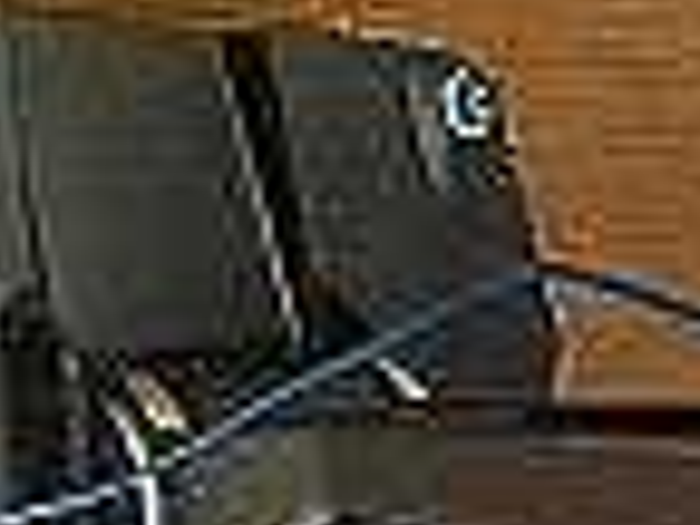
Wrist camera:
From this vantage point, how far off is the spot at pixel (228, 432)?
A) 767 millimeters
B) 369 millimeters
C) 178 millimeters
B
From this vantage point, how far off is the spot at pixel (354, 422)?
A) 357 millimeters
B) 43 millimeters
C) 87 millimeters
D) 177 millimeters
A
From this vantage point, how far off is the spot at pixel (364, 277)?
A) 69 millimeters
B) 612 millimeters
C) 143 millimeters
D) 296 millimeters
B
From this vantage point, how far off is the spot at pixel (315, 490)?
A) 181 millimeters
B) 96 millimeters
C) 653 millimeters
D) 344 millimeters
D
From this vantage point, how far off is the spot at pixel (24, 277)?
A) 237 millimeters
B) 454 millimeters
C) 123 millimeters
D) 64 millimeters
B
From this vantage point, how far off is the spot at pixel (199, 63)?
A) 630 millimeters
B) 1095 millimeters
A
